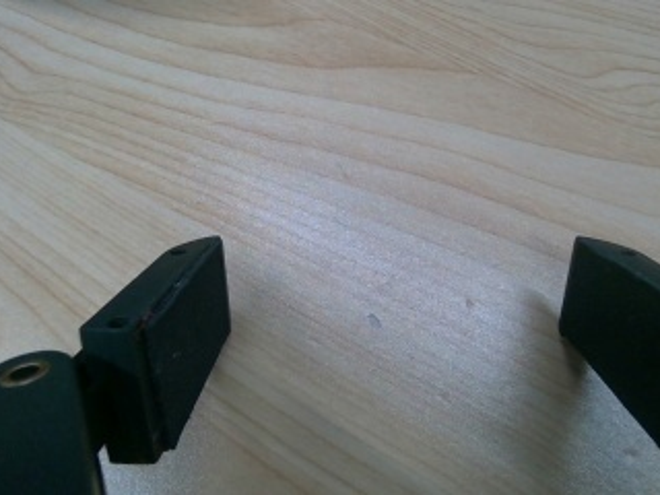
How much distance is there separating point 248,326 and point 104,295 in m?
0.04

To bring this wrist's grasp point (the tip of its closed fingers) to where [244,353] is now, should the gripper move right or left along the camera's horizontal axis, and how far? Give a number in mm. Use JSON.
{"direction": "left", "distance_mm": 35}

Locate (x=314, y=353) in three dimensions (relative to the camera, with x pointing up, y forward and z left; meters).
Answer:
(-0.023, 0.100, 0.003)

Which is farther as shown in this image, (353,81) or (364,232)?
(353,81)

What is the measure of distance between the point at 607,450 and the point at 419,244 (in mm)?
59

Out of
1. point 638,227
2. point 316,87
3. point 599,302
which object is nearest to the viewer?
point 599,302

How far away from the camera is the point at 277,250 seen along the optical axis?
0.367 ft

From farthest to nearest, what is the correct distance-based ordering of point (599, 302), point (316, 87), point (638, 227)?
point (316, 87)
point (638, 227)
point (599, 302)

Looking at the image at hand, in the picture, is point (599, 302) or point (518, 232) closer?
point (599, 302)

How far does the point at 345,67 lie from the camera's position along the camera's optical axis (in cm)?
14.0

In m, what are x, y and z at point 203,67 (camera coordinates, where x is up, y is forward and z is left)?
(0.057, 0.144, 0.040)

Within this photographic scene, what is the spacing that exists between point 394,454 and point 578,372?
0.143 ft

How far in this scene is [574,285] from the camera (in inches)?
3.29

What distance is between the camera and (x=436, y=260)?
108mm

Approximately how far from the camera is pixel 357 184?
0.392 feet

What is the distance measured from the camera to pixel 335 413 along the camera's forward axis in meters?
0.09

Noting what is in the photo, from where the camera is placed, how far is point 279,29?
150mm

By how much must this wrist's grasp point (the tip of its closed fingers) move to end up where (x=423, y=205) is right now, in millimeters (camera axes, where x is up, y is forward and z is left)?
(17, 4, -9)

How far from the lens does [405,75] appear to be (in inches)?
5.40

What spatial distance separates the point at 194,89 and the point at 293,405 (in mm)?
98

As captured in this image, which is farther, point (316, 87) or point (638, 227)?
point (316, 87)

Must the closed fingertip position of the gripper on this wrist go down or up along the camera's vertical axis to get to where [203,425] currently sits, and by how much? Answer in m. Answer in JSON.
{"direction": "down", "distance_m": 0.031}

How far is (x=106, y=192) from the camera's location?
0.404 ft

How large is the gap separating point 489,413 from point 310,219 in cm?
6.2

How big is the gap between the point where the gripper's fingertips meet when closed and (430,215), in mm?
18

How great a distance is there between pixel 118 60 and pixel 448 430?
14.5 cm

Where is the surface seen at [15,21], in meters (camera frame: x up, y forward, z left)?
(0.077, 0.158, 0.106)
